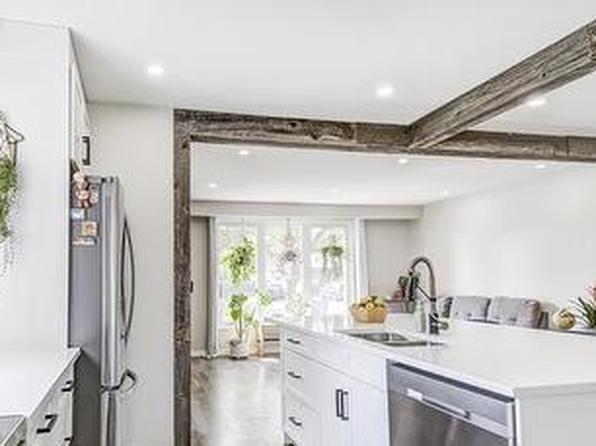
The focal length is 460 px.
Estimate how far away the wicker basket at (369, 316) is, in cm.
327.5
